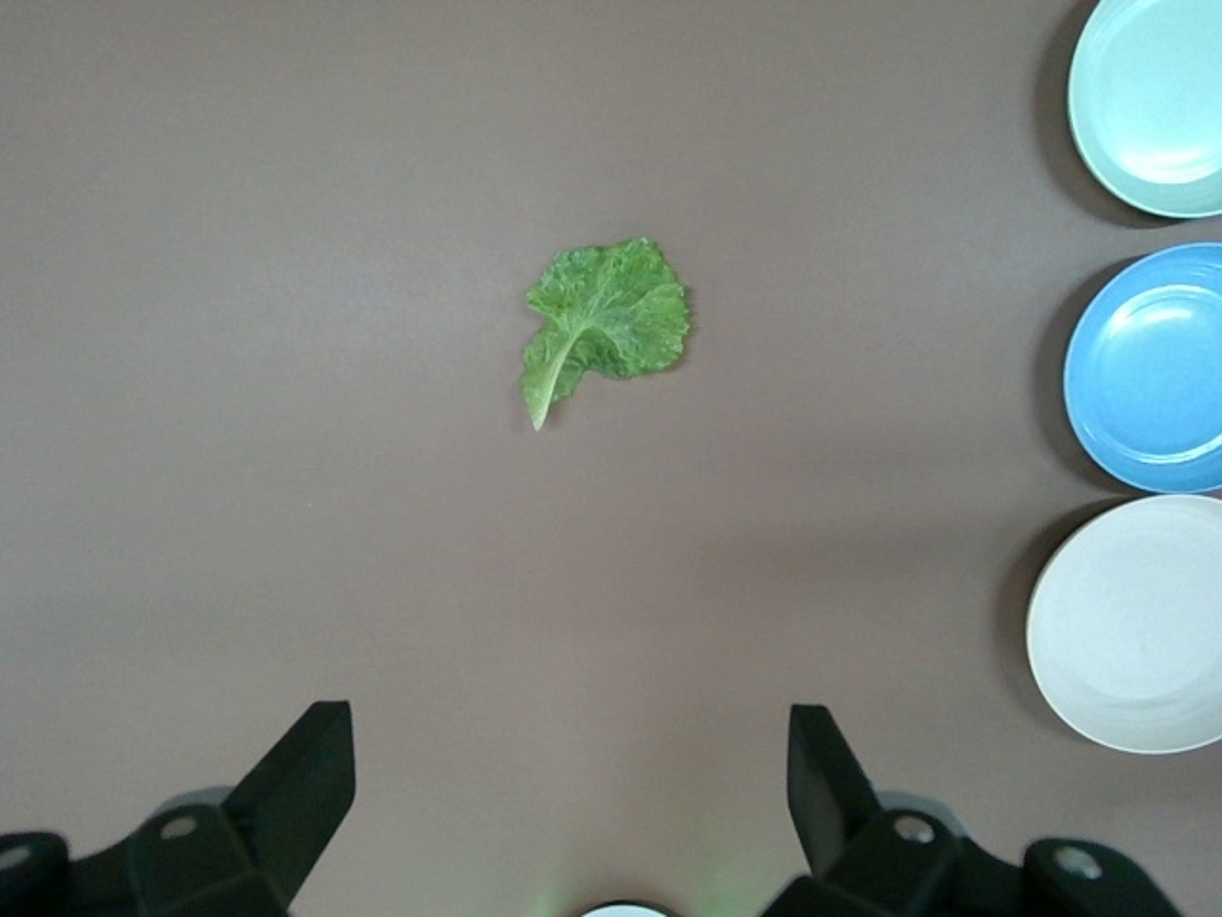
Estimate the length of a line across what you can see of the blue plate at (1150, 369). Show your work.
True size: about 18.5 cm
Opposite edges: (1141, 258), (1141, 490)
Apparent size = 490 - 258 = 232 px
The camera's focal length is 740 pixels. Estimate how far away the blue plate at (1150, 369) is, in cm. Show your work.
Depth = focal length * true size / apparent size = 740 * 18.5 / 232 = 59.0 cm
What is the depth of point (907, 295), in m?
0.602
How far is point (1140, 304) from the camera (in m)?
0.587
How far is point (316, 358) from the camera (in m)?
0.623
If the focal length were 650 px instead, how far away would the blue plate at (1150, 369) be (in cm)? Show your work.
Depth = focal length * true size / apparent size = 650 * 18.5 / 232 = 51.8 cm
